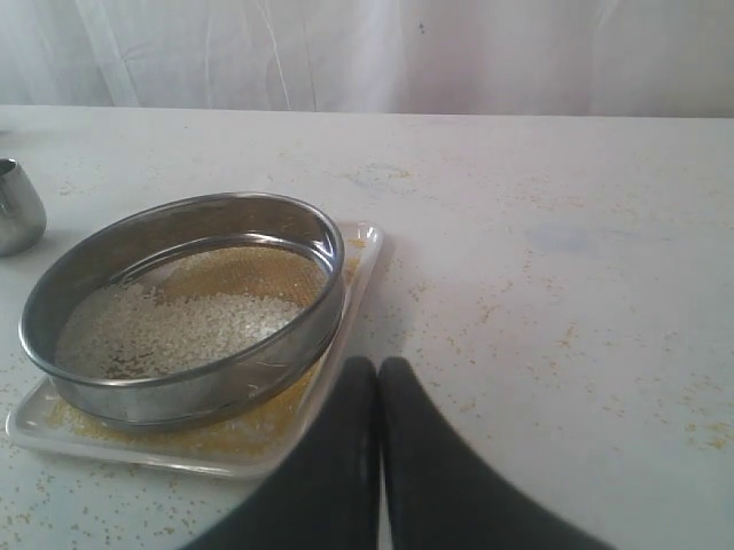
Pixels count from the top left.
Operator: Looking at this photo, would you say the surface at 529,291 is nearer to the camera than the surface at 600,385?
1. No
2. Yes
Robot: 1
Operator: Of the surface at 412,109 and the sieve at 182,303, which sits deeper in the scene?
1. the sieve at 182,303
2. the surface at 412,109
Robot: 2
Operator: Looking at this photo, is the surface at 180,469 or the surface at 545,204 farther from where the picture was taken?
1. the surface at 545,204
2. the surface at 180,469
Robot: 1
